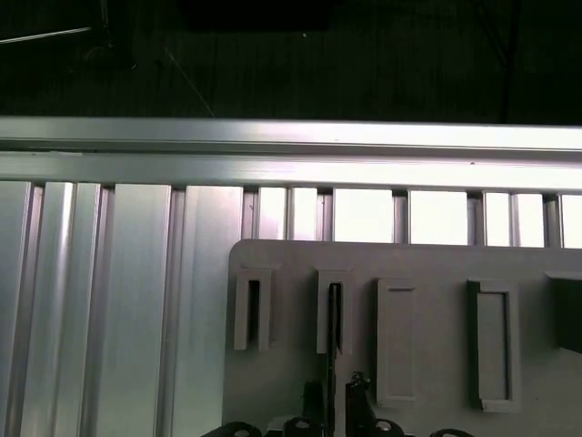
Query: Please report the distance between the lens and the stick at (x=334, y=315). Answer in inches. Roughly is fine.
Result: 7
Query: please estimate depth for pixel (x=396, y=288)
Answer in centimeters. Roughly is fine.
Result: 17
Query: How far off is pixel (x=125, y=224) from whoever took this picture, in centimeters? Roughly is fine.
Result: 19
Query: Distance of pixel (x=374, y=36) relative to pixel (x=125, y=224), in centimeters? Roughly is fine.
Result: 101
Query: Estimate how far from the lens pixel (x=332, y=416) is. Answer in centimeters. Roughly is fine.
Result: 14
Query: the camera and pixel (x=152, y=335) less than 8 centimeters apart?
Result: no
